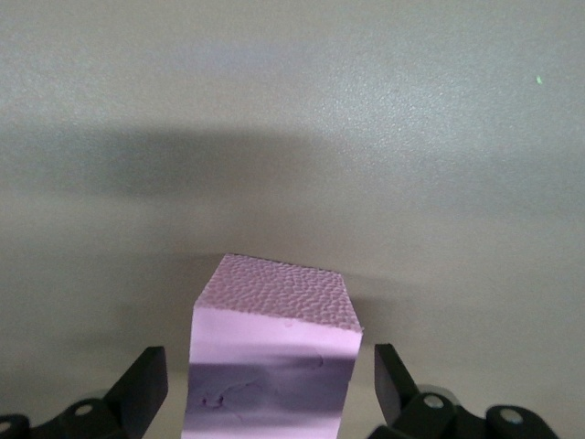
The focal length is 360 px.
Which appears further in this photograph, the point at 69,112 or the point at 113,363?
the point at 113,363

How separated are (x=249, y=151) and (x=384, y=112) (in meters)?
0.065

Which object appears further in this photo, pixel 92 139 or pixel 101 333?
pixel 101 333

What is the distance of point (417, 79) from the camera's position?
159 millimetres

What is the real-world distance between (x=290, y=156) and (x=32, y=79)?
0.403ft

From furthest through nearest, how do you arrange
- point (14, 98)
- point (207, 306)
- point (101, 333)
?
1. point (101, 333)
2. point (14, 98)
3. point (207, 306)

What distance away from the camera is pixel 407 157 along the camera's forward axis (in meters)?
0.167

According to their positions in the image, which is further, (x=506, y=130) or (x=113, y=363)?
(x=113, y=363)

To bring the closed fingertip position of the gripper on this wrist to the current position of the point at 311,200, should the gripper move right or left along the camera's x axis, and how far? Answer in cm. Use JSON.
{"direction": "right", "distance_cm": 1.9}

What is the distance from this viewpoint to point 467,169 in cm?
16.8

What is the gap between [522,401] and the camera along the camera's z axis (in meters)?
0.197

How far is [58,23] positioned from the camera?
15.5cm

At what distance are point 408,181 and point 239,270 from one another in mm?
90

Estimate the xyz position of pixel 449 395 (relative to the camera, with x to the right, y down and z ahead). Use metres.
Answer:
(0.087, 0.098, 0.196)

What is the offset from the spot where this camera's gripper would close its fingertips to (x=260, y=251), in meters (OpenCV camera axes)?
(-0.006, -0.044, 0.014)

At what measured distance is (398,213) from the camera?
0.567ft

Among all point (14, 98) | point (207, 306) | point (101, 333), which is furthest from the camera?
point (101, 333)

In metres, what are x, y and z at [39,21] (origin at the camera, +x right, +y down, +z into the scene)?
(-0.112, -0.088, 0.155)

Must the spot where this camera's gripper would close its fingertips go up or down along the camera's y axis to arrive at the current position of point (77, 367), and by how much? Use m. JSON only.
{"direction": "down", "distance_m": 0.021}

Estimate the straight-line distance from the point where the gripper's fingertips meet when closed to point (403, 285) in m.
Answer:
0.074

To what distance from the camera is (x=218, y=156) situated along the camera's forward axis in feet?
0.549

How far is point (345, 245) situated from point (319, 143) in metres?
0.052

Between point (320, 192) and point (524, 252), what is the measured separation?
0.354 feet

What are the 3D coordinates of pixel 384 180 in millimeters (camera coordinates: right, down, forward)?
(43, -19, 169)

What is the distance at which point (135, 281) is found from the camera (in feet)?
0.598

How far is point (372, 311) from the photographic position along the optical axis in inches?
7.28

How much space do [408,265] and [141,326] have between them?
144 mm
